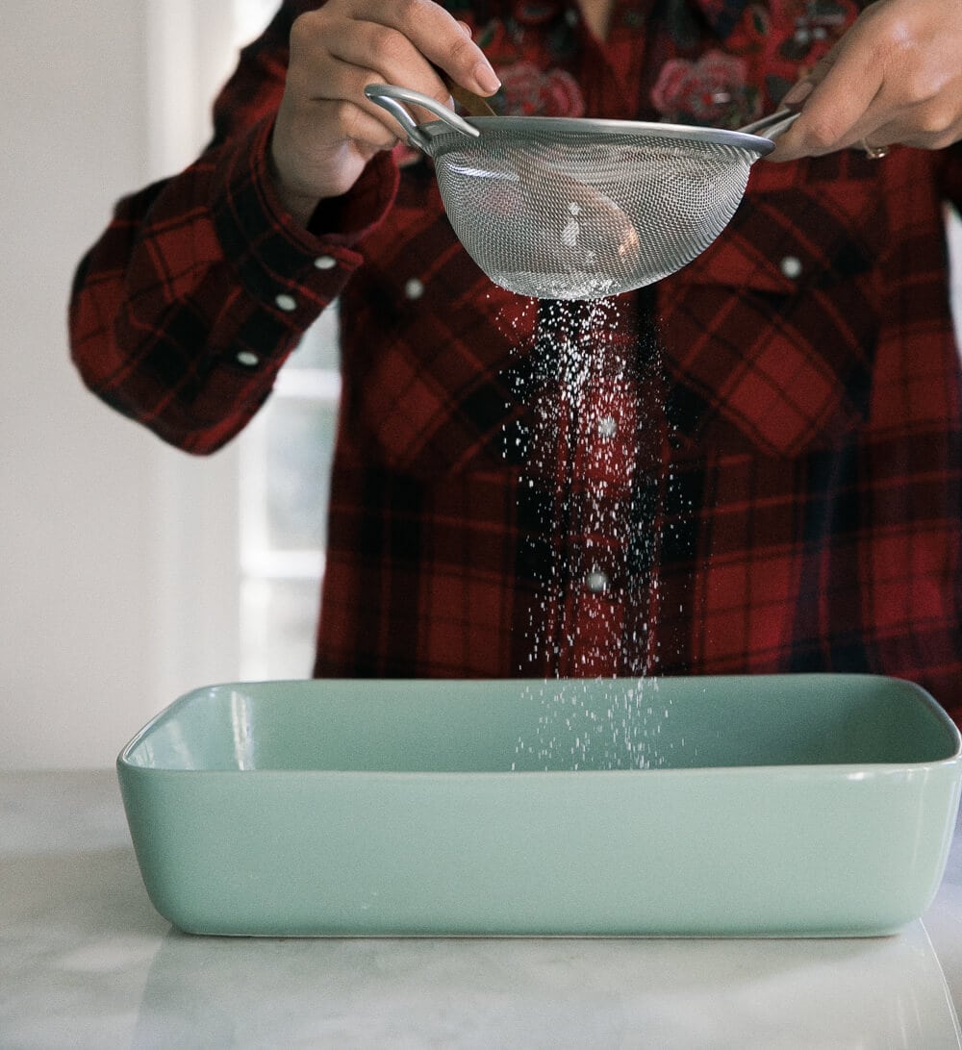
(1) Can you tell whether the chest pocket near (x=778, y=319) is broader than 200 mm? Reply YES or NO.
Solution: NO
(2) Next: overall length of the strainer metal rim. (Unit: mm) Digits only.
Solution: 146
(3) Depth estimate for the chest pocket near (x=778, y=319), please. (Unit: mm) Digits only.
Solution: 1084
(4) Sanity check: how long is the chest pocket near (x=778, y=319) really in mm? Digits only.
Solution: 169
